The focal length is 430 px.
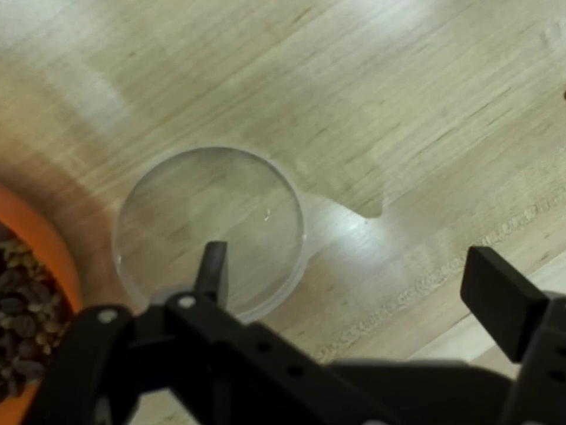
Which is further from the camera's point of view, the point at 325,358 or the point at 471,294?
the point at 325,358

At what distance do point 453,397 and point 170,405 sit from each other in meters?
0.144

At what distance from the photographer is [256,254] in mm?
180

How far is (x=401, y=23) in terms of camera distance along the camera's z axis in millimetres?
165

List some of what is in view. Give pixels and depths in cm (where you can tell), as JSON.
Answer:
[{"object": "clear disc", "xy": [211, 216]}, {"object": "tabletop", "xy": [451, 106], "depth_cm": 18.0}, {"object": "orange bowl", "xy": [49, 241], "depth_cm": 14.2}]

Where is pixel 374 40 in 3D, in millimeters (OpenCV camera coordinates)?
(34, -65, 165)

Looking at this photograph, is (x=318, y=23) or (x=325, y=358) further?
(x=325, y=358)

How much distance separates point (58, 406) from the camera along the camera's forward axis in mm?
77

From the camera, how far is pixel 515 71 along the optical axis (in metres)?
0.182

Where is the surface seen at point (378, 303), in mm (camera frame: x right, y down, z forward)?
(44, 42, 202)

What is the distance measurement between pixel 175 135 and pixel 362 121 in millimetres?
73

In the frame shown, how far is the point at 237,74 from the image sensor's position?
6.18 inches

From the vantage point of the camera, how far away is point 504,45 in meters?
0.177

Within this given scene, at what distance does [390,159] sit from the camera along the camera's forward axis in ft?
0.593

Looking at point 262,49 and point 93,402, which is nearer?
point 93,402

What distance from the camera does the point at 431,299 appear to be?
0.682 feet

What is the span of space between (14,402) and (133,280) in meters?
0.064

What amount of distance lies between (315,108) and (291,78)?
0.58 inches
